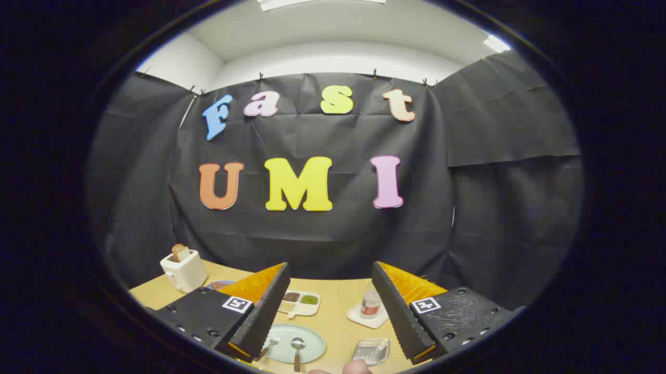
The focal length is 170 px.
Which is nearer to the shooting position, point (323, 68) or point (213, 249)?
point (213, 249)

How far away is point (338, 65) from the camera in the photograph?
837 millimetres

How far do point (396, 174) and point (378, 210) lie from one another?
23.6 cm

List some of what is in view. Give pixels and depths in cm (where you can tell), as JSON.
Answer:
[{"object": "white divided tray", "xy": [300, 303], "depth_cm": 45.9}, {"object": "fork", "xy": [272, 342]}, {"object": "wire cutlery holder", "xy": [371, 351]}, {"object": "pale green plate", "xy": [310, 344]}, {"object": "small bottle", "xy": [370, 303], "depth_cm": 35.5}, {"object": "white toaster", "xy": [183, 269]}]

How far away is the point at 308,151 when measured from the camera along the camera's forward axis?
825 mm

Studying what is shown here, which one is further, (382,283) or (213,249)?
(213,249)

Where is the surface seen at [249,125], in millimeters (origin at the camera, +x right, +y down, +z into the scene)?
(-504, -424, 792)

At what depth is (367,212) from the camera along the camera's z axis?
826 millimetres

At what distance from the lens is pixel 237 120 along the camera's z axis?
0.784 m

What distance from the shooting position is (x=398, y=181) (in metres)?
0.848

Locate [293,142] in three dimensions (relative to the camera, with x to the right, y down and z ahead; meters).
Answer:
(-0.232, -0.283, 0.819)

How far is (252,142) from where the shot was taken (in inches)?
31.23

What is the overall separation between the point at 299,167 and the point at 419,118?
0.796 metres

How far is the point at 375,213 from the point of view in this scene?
0.830 metres

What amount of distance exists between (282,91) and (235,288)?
1106 millimetres

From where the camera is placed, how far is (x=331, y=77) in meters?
0.840

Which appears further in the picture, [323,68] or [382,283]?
[323,68]

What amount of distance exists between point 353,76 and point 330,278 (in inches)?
55.80
